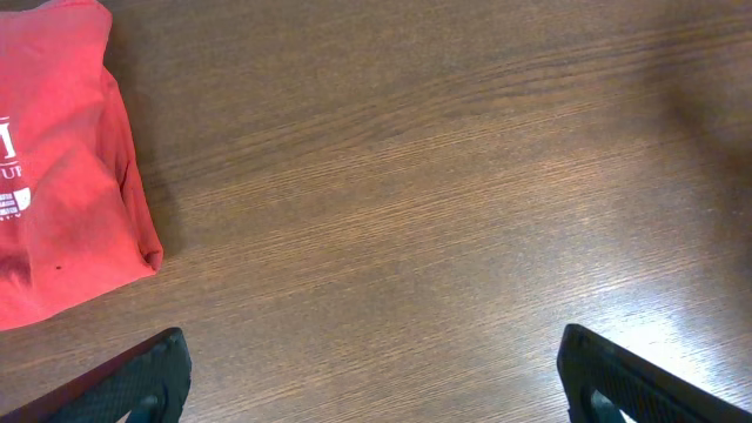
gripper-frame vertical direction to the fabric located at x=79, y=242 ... down
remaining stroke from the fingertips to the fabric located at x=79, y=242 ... 14.8 centimetres
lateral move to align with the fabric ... left: 20.0 centimetres
